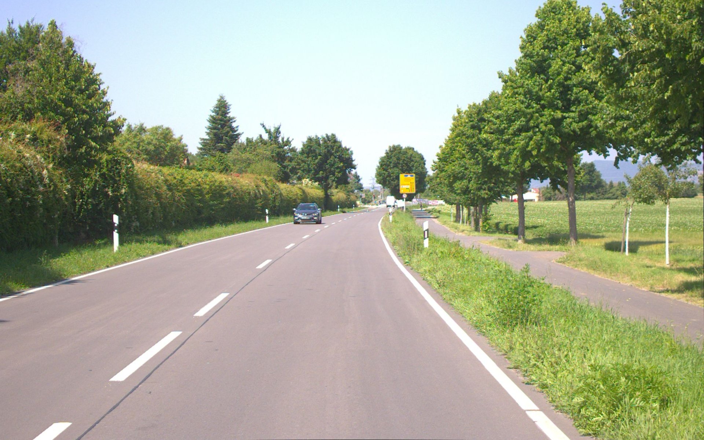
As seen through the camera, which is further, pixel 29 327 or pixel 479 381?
pixel 29 327

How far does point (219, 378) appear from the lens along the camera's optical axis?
10.9 m

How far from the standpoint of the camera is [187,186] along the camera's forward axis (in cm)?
5444

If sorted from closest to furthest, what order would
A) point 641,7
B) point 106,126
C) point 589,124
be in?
point 641,7 → point 106,126 → point 589,124

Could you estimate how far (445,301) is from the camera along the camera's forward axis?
19.3m

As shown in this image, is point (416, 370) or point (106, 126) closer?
point (416, 370)

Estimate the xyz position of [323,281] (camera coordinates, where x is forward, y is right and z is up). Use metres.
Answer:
(24.05, -0.49, -1.24)

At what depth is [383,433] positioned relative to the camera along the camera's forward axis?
851cm

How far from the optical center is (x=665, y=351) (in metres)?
12.1

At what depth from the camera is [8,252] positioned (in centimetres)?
2757

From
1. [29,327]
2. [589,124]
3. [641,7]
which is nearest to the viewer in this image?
[29,327]

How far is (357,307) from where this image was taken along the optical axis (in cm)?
1846

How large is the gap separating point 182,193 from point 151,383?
41.9 m

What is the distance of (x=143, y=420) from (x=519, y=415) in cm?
271

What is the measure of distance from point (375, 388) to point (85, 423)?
8.56 ft

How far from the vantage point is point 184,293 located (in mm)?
20460

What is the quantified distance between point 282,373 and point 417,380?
1.23 meters

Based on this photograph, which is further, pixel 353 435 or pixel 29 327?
pixel 29 327

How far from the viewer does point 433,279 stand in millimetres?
24588

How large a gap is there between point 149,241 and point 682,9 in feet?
63.9

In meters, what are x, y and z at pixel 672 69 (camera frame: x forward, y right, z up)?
(24.43, 6.27, 2.82)

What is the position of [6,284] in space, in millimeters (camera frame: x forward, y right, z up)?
(20815, -5685, -1131)

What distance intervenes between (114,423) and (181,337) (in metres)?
5.57
